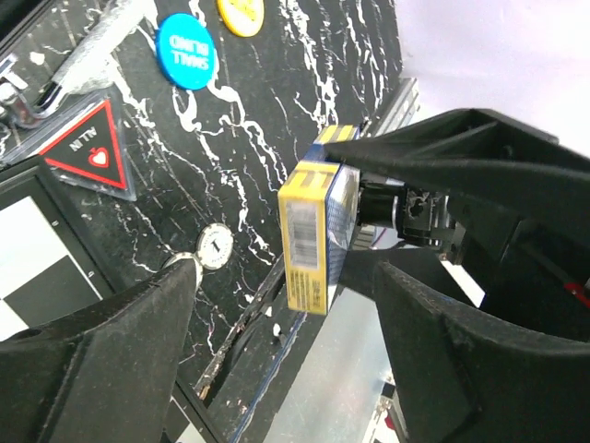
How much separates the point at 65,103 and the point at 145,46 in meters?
0.070

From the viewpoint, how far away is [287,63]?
35.5cm

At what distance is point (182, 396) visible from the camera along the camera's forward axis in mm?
279

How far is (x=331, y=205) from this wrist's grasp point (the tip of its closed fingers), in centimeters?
3.3

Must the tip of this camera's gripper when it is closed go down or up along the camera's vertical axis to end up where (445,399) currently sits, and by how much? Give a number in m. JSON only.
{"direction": "down", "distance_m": 0.020}

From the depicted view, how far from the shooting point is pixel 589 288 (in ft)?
0.459

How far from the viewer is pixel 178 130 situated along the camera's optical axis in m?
0.263

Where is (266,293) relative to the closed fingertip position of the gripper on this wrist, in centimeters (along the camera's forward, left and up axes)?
(23.5, 2.1, -5.5)

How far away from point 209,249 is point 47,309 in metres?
0.132

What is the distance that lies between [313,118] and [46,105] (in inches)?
10.94

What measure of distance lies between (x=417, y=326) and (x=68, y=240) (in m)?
0.181

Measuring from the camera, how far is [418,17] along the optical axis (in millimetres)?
565

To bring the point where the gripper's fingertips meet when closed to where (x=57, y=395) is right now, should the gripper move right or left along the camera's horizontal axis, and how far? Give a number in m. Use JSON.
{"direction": "left", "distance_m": 0.036}

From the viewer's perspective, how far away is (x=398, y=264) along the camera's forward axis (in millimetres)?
208

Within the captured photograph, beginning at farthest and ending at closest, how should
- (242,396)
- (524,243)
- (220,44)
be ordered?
(242,396) → (220,44) → (524,243)

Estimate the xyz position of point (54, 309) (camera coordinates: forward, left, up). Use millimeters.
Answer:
(190, 124, -45)

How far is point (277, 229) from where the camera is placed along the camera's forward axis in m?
0.382

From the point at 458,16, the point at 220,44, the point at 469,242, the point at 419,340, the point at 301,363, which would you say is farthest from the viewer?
the point at 458,16

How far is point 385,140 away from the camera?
0.585ft

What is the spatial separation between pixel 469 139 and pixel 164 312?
147 millimetres

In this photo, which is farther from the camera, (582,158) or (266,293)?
(266,293)

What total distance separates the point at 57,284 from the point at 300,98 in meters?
0.288

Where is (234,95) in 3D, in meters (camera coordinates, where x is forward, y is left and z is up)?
(0.304, 0.045, 0.109)

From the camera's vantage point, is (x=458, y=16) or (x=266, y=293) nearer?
(x=266, y=293)

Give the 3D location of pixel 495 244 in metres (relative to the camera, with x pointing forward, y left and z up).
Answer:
(0.174, -0.101, -0.010)

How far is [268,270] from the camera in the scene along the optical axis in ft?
1.245
